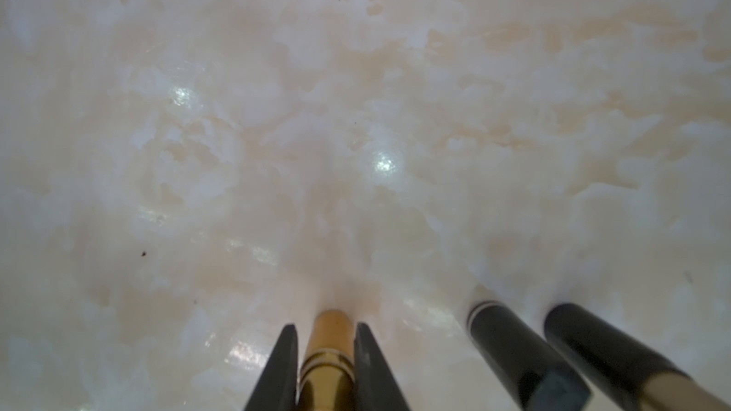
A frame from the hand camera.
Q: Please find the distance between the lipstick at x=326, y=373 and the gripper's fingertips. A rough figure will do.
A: ~1 cm
